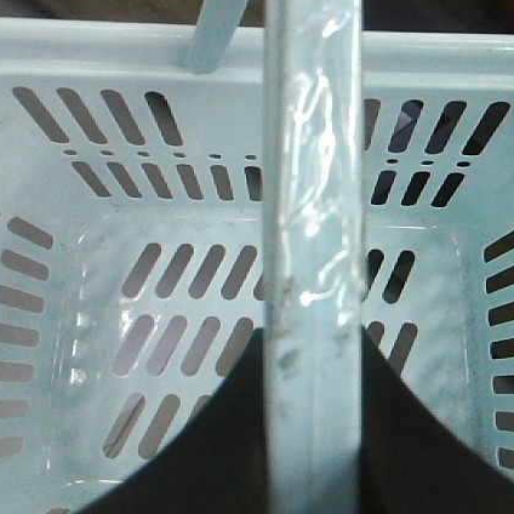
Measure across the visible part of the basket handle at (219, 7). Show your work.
Physical size: about 1.1 cm
Edge pixels: (203, 1), (240, 16)
Apparent size = sqrt((240 - 203)^2 + (16 - 1)^2) = 40 px
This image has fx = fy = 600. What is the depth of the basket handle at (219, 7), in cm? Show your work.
Distance = focal length * physical size / apparent size = 600 * 1.1 / 40 = 16.5 cm
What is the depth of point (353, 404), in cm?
8.0
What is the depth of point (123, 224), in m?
0.334
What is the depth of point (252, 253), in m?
0.334
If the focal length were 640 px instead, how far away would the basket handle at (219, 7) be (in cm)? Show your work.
Distance = focal length * physical size / apparent size = 640 * 1.1 / 40 = 17.6 cm
